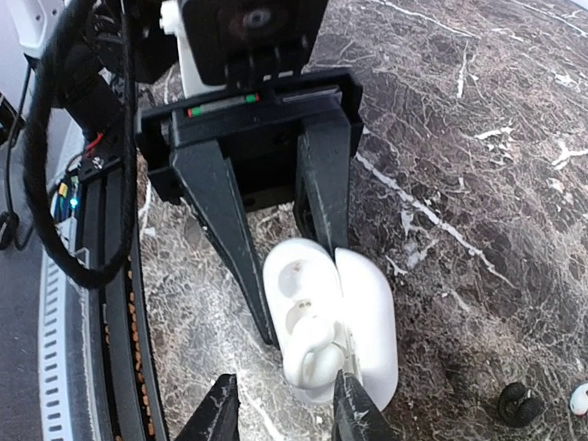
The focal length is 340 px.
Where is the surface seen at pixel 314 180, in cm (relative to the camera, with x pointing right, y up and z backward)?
(0.7, 1.5, -12.4)

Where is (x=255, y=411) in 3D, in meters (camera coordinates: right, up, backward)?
(-0.023, -0.116, -0.185)

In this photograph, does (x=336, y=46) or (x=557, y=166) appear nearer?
(x=557, y=166)

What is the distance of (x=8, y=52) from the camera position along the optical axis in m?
0.400

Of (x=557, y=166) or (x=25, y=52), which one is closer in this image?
(x=557, y=166)

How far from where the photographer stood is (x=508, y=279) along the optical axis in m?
0.190

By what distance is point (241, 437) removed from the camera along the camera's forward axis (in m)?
0.177

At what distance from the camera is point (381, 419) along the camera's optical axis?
68 mm

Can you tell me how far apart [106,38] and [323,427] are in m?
0.275

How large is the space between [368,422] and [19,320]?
1.157 feet

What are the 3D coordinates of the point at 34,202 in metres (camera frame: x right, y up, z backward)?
(-0.071, 0.005, -0.075)

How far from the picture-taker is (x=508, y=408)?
14.5cm

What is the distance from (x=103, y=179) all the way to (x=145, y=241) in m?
0.124

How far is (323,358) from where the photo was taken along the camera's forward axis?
0.332 feet

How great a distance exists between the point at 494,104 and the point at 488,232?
14.1 centimetres

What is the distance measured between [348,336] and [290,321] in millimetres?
19

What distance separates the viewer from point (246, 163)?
14.5cm

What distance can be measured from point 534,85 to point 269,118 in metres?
0.310

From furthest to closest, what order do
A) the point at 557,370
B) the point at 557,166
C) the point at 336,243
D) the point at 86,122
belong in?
the point at 86,122 > the point at 557,166 > the point at 557,370 > the point at 336,243

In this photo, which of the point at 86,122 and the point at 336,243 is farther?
the point at 86,122

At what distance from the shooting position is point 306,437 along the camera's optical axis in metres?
0.170

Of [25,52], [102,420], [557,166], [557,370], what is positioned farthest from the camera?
[25,52]

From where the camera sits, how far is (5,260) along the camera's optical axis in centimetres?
31.0
